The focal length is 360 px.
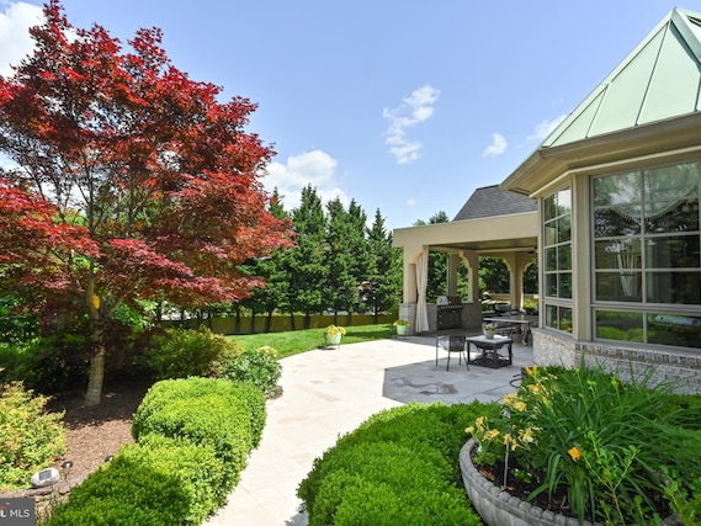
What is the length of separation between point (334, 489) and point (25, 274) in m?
5.08

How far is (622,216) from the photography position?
5038 mm

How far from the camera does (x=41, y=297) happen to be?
5.13 metres

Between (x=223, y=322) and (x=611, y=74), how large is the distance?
17.5 m

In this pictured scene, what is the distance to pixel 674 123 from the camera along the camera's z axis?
4089mm

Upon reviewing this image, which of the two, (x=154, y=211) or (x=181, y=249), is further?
(x=154, y=211)

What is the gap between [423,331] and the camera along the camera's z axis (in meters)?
14.3

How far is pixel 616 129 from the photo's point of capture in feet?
15.0

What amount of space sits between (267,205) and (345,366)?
15.1 ft

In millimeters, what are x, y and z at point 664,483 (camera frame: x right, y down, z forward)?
(1719, 1209, 2020)

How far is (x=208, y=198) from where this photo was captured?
5.14m

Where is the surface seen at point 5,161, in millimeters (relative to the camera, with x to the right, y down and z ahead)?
(-4888, -1429, 5023)

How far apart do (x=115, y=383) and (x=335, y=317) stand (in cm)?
1460

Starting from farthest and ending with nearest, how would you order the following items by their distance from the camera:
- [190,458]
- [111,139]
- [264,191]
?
[264,191]
[111,139]
[190,458]

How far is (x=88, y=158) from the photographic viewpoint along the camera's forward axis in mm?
5293

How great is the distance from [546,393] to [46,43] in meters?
6.88

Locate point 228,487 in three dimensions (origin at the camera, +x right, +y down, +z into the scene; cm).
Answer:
(-112, 205, 329)

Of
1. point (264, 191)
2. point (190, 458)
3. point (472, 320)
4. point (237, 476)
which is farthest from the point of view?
point (472, 320)

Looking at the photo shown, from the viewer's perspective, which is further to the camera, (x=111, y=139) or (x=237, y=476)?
(x=111, y=139)

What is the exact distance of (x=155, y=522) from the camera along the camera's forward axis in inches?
86.0

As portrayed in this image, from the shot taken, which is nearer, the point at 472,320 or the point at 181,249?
the point at 181,249

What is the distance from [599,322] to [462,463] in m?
3.88

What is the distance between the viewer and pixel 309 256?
18.9 metres
